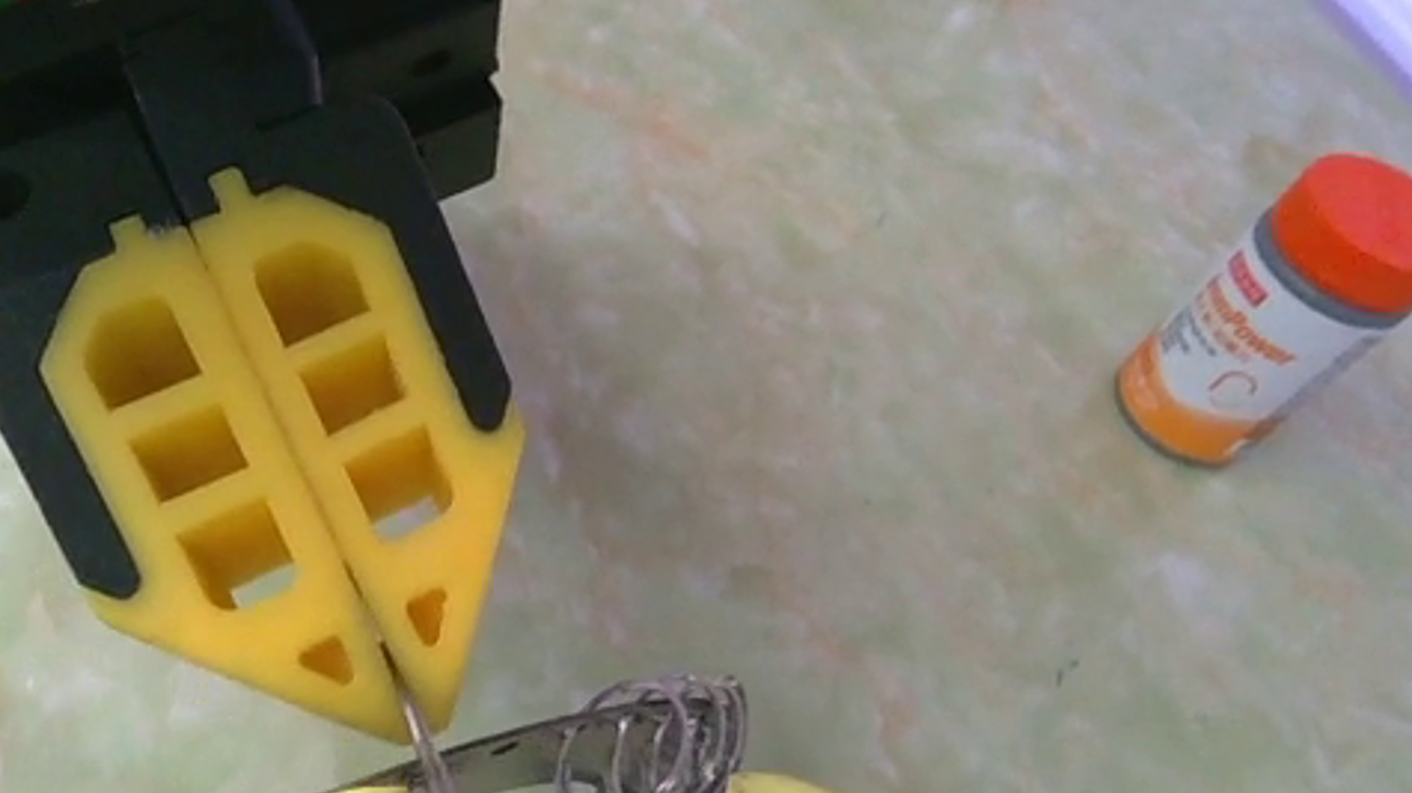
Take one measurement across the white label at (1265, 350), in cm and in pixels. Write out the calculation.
Actual span ≈ 4.5 cm
Opposite edges: (1199, 291), (1307, 388)
Span in the image = √((1307 − 1199)² + (388 − 291)²) = 145 px
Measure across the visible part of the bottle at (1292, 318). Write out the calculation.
Actual span ≈ 5.0 cm
Opposite edges: (1227, 253), (1343, 369)
Span in the image = √((1343 − 1227)² + (369 − 253)²) = 164 px
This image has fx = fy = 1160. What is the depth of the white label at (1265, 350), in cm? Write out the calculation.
Distance from the camera = focal length × actual span ÷ span in the image = 1160 × 4.5 ÷ 145 = 36.0 cm
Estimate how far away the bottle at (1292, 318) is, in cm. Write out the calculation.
Distance from the camera = focal length × actual span ÷ span in the image = 1160 × 5.0 ÷ 164 = 35.4 cm
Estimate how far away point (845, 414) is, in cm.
40.4
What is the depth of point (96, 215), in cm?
12.2
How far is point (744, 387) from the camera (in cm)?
40.3
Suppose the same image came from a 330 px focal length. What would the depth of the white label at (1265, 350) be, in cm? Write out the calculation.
Distance from the camera = focal length × actual span ÷ span in the image = 330 × 4.5 ÷ 145 = 10.2 cm
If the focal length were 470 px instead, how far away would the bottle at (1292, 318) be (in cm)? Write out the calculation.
Distance from the camera = focal length × actual span ÷ span in the image = 470 × 5.0 ÷ 164 = 14.3 cm
